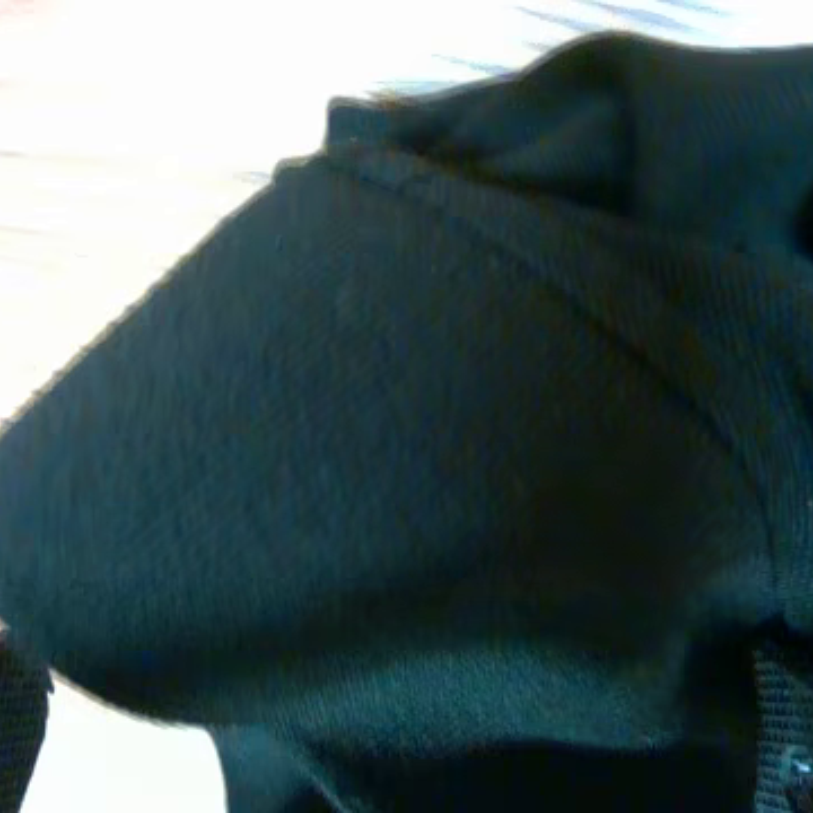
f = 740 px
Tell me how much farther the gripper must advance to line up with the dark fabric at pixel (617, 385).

1.4 cm.

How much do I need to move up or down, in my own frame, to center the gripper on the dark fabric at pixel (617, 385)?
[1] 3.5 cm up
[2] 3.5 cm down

1

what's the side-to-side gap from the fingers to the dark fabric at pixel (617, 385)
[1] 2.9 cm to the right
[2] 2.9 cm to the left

1

